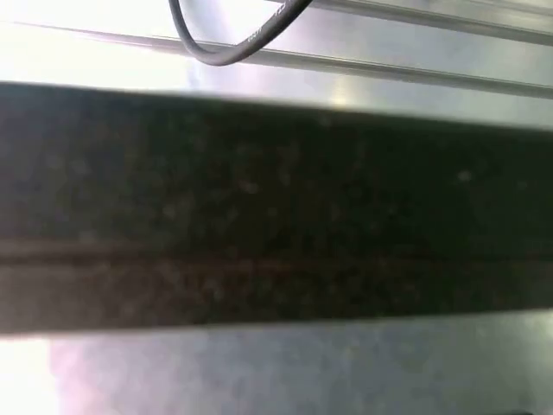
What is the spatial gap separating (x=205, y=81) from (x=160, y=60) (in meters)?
0.03

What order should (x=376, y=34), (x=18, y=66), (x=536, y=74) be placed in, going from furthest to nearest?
(x=536, y=74)
(x=376, y=34)
(x=18, y=66)

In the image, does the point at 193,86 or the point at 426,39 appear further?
the point at 426,39

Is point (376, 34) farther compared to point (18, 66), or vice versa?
point (376, 34)

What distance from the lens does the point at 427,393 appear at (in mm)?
187

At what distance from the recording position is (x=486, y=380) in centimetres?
19.6

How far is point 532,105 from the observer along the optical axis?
24.9 cm

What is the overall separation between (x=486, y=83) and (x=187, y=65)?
0.676 ft

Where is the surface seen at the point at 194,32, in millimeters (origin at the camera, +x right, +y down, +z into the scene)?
(-46, -105, 196)

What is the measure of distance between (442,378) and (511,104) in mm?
197

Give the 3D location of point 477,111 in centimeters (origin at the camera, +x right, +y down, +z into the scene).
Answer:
(14.4, -7.3, 24.0)

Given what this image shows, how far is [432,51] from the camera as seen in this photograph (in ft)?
0.76

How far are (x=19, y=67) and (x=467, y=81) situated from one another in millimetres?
278

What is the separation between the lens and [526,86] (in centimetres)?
24.7

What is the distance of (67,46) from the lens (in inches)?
7.29

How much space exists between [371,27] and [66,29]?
18.1cm

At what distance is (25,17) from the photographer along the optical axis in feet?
0.59

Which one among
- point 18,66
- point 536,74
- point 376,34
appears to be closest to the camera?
point 18,66

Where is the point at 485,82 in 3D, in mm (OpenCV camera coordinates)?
(149, -93, 240)

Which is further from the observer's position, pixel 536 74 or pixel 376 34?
pixel 536 74

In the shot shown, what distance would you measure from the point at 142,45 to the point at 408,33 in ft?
0.56

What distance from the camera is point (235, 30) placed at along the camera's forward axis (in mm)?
202

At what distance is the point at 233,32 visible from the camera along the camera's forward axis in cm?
20.1
